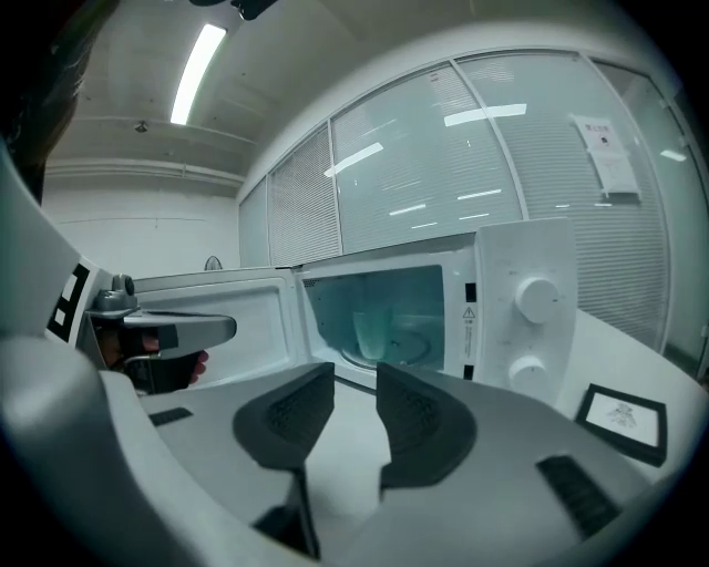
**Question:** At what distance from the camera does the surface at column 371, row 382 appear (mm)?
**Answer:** Estimated at 267 millimetres.

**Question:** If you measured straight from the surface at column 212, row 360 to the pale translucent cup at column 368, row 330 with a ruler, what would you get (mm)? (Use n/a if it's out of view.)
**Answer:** They're about 290 millimetres apart.

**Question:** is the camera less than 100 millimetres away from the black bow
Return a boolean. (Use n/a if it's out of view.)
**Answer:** n/a

